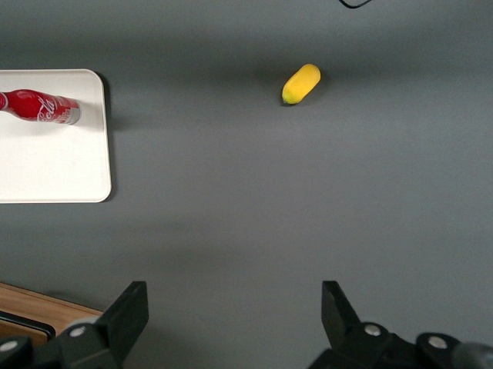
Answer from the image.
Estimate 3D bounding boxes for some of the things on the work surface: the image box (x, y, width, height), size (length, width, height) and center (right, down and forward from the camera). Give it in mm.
yellow mango: [282, 64, 38, 41]; [82, 41, 50]; [101, -189, 564] mm

